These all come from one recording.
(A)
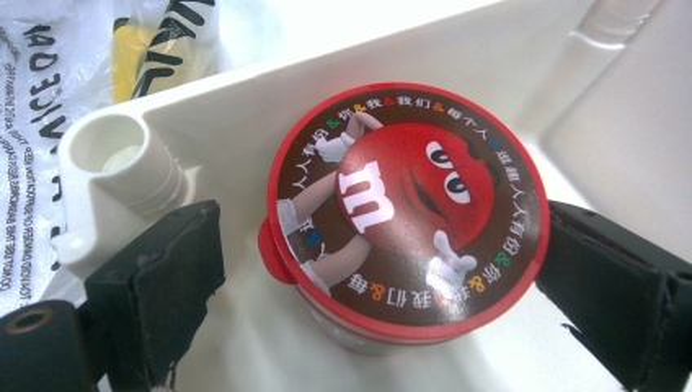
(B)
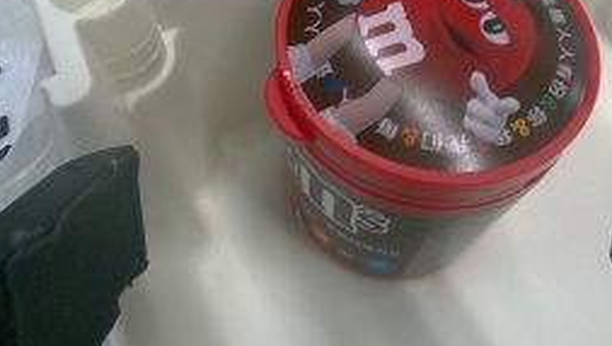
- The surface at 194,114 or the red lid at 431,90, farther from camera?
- The surface at 194,114.
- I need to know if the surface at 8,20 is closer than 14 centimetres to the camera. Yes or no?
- No.
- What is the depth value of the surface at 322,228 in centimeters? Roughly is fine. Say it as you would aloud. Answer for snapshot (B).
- Fourteen centimetres.
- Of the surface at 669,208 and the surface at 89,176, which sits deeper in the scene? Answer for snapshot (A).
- The surface at 669,208.
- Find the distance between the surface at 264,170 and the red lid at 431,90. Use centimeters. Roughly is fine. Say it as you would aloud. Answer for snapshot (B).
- Eight centimetres.
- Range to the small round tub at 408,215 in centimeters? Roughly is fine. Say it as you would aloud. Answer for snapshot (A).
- Eight centimetres.
